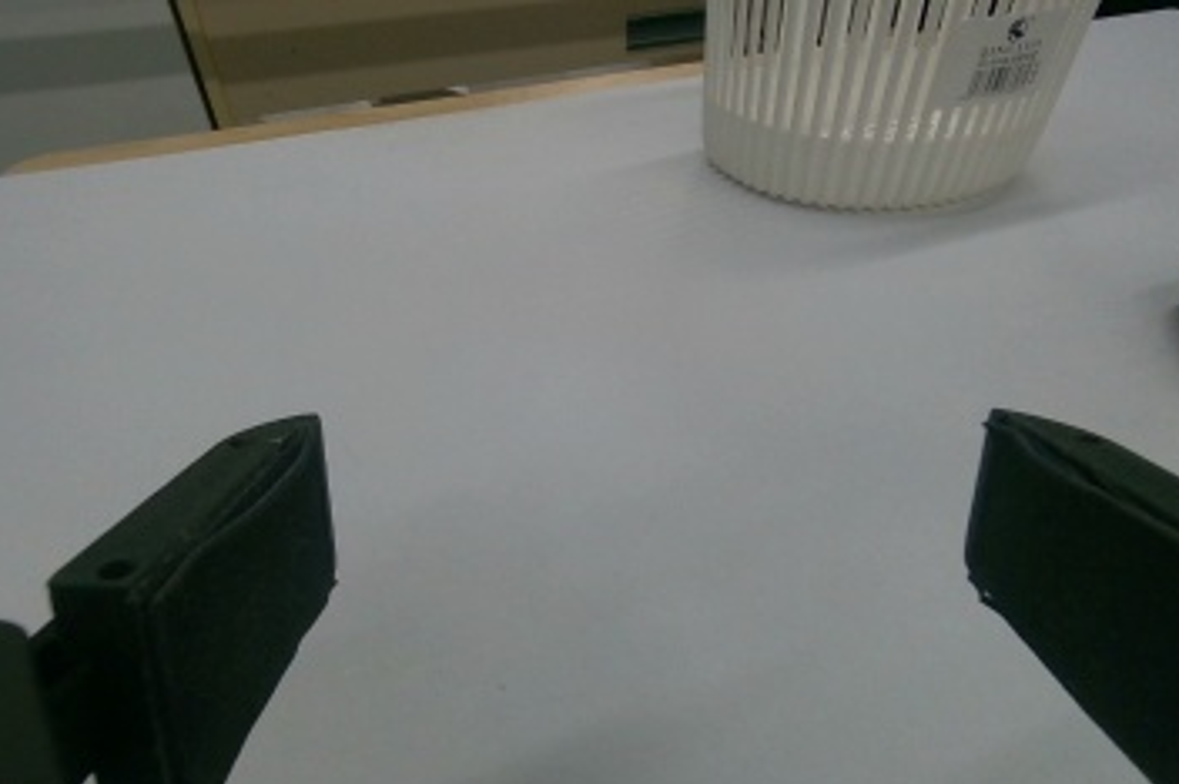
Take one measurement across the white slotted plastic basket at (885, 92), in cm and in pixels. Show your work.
Actual size: about 13.7 cm
Edge pixels: (705, 105), (1053, 105)
Apparent size = 1053 - 705 = 348 px
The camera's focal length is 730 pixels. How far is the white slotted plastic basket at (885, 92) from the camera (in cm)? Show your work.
Depth = focal length * actual size / apparent size = 730 * 13.7 / 348 = 28.7 cm
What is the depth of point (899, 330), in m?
0.23
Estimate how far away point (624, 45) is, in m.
1.48
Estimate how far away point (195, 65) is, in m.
1.22
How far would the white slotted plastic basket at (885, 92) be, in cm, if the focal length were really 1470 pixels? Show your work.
Depth = focal length * actual size / apparent size = 1470 * 13.7 / 348 = 57.9 cm
